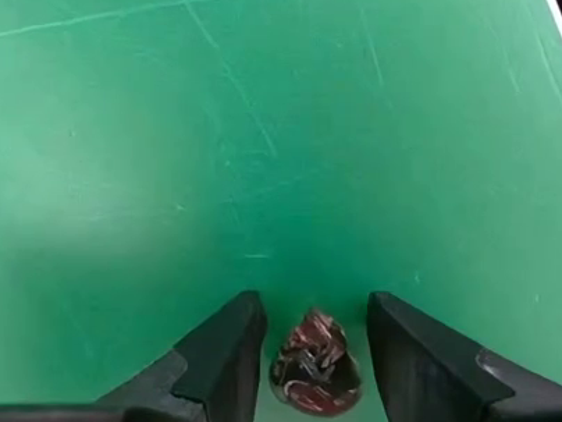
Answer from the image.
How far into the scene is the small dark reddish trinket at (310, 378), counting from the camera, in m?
0.095 m
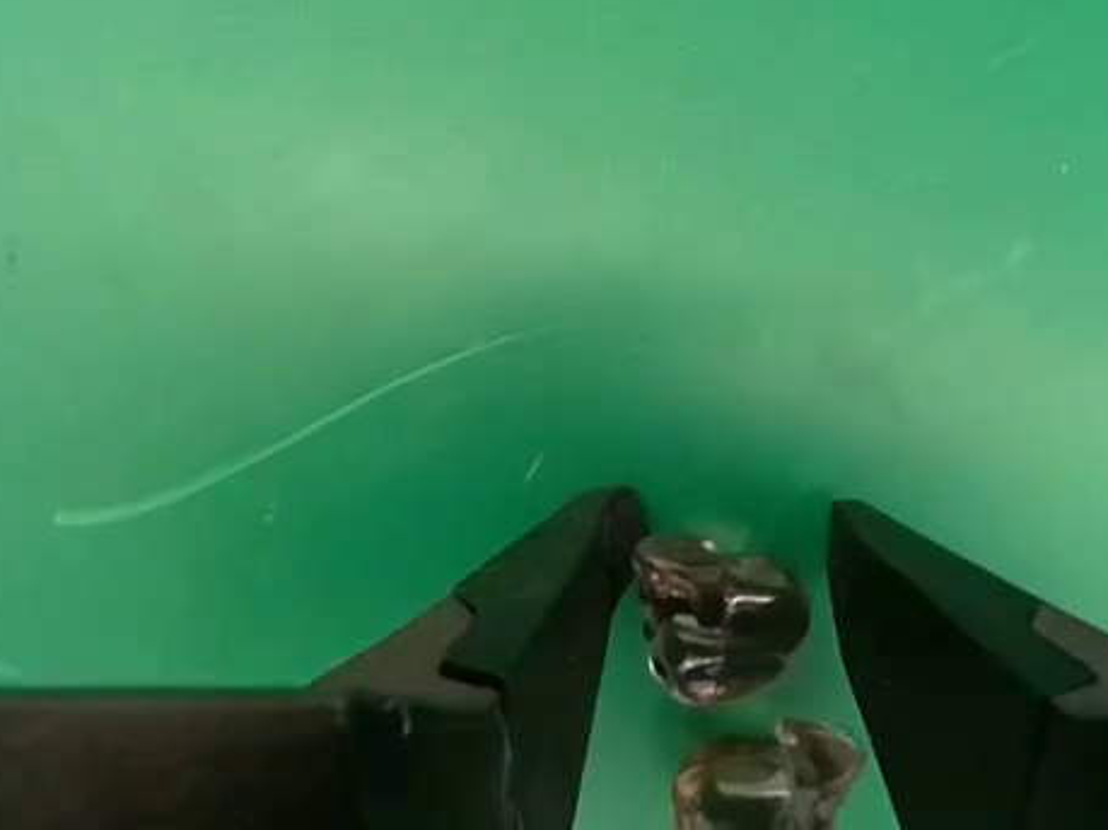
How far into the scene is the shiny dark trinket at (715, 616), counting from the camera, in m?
0.093 m
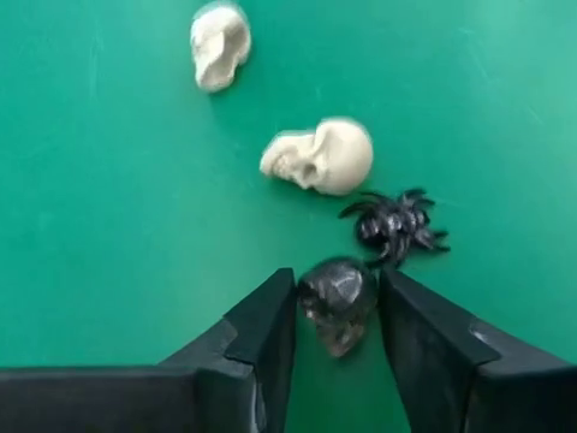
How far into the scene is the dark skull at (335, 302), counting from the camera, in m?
0.096 m
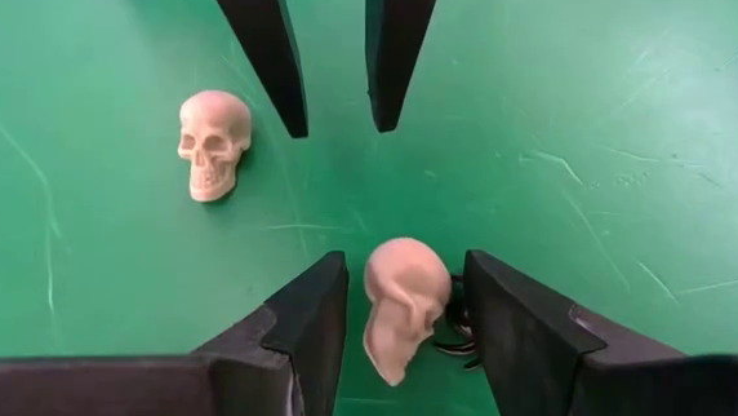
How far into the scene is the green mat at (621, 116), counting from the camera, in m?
0.129 m
